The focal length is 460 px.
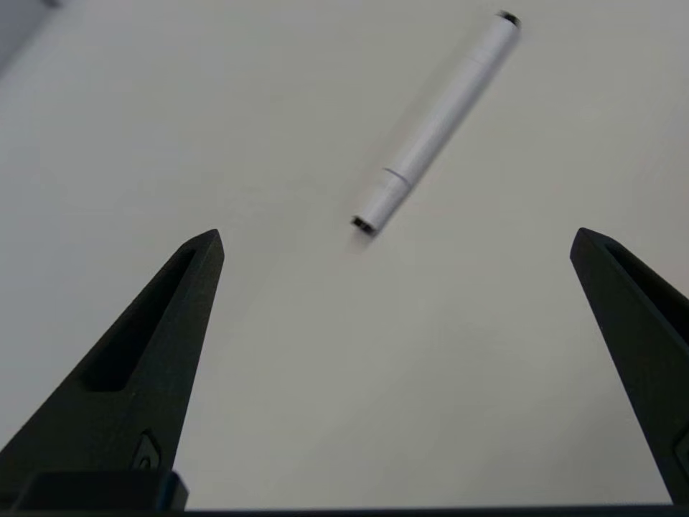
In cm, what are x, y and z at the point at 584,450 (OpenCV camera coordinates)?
(11.3, 9.1, 21.0)

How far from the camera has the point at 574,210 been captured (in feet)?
0.78

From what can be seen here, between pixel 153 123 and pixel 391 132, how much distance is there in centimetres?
19.5

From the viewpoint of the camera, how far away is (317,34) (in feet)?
1.09

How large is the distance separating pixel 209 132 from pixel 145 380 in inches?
11.76

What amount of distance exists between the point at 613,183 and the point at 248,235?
219 mm

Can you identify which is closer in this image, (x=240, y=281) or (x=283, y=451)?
(x=283, y=451)

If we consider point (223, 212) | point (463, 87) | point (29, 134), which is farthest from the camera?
point (29, 134)

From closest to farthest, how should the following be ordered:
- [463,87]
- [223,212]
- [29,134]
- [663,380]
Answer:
[663,380] → [463,87] → [223,212] → [29,134]

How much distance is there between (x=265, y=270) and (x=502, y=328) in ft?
0.49

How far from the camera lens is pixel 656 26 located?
0.25 metres

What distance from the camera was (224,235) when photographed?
31.7cm

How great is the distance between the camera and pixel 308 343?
275 mm

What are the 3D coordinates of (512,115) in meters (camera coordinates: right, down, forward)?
(0.098, -0.083, 0.265)

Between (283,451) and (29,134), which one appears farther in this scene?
(29,134)

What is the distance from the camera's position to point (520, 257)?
24.3 centimetres

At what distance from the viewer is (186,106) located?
36.0 cm

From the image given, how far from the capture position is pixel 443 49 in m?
0.29

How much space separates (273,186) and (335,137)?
0.05 metres

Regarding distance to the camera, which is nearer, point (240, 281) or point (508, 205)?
point (508, 205)

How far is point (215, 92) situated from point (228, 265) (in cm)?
13.8

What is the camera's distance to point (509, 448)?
0.729 feet

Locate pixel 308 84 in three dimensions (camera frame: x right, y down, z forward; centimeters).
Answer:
(-2.5, -12.1, 32.4)
